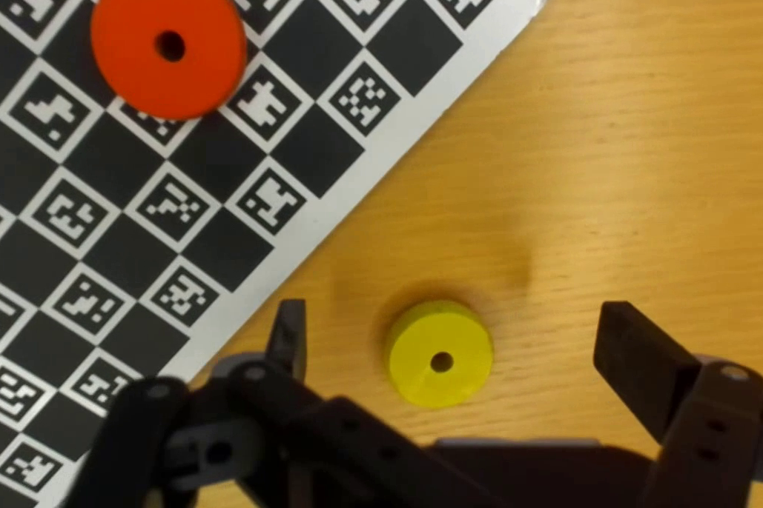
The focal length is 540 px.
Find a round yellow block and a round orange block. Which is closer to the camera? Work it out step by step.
Round yellow block: at (439, 353), depth ≈ 18.3 cm
Round orange block: at (168, 38), depth ≈ 13.6 cm
Comparison: 13.6 < 18.3
Closer to the camera: round orange block
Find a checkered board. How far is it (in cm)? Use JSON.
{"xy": [93, 227], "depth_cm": 15.6}
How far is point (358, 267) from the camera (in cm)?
17.7
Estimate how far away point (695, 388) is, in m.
0.107
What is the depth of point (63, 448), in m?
0.178
